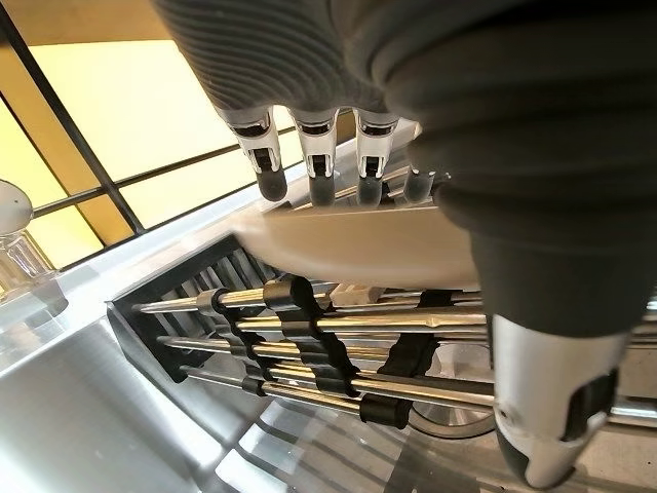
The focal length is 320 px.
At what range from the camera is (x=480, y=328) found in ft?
0.393

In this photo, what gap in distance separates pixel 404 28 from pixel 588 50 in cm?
2.5

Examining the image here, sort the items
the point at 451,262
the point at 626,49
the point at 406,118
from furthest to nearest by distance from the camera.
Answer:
the point at 451,262, the point at 406,118, the point at 626,49

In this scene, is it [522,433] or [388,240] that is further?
[388,240]

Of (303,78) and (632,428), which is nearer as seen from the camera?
(303,78)

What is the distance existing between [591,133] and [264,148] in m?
0.109

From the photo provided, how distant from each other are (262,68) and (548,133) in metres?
0.060

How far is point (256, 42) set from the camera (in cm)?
6.6

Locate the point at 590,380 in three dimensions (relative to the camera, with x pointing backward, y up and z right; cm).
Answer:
(-6.3, -2.3, 5.0)

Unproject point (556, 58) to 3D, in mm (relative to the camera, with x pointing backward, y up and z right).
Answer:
(-43, 28, 30)

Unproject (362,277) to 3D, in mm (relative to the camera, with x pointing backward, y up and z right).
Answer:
(-123, -5, 11)

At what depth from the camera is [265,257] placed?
0.483 feet

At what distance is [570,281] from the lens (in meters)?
0.054

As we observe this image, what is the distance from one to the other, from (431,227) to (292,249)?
5.8 centimetres

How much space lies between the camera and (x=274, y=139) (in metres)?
0.128

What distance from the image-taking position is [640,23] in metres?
0.039

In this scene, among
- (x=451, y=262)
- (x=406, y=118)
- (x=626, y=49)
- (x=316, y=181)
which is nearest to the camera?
(x=626, y=49)

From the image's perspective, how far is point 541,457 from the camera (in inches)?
3.07

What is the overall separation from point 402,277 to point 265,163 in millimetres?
77

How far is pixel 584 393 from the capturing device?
0.215 ft

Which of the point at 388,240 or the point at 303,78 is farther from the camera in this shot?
the point at 388,240

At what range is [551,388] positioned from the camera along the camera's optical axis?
6.6cm

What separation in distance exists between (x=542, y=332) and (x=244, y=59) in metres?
0.083
